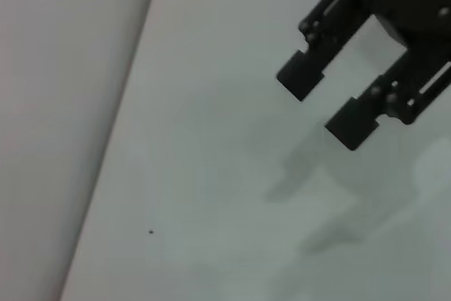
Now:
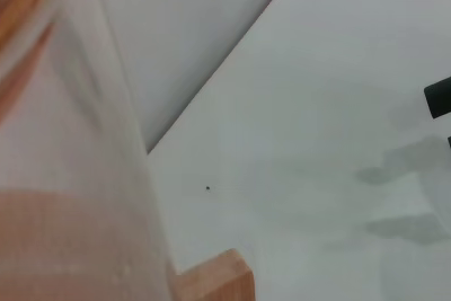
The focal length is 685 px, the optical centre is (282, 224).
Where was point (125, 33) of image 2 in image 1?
[4, 117]
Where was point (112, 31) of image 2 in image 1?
out of view
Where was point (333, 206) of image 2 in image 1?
[275, 199]
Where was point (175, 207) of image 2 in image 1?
[126, 262]
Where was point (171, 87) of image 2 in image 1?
[80, 143]
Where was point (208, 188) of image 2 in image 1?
[151, 230]
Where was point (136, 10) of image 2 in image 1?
[5, 91]
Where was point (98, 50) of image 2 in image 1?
out of view
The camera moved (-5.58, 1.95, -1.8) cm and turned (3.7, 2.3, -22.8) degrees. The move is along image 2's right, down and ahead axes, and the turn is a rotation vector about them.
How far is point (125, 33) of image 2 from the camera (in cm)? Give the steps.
Same point in image 1: (4, 117)
Lens distortion: small
With the camera's turn undone = (4, 117) rotated by (-3.7, -2.3, 22.8) degrees = (31, 55)
Disparity in x = 31 - 125 = -94 px
Pixels from centre = 31 - 282 = -251 px
Depth = (focal length × move right - pixels from centre × move ahead) / disparity = (685 × (-5.58) - (-251) × (-1.8)) / (-94) = (-3822.3 - 451.8) / (-94) = -4274.1 / (-94) = 45.5 cm
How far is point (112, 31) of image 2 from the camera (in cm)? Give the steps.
Same point in image 1: out of view, so can't triangulate
Depth ≈ 44.4 cm
